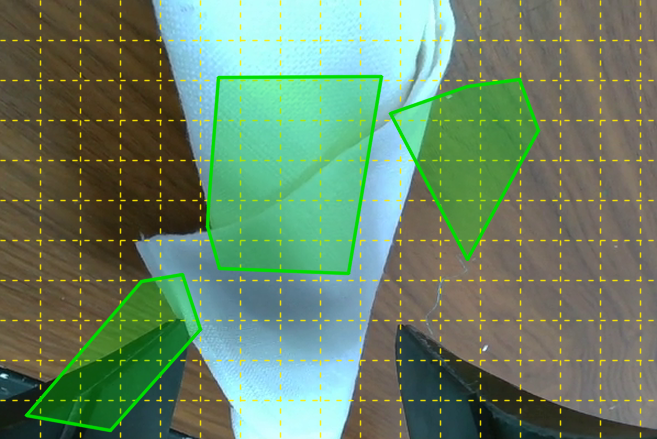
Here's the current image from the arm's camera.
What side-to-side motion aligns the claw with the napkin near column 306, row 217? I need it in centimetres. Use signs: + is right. 0.7
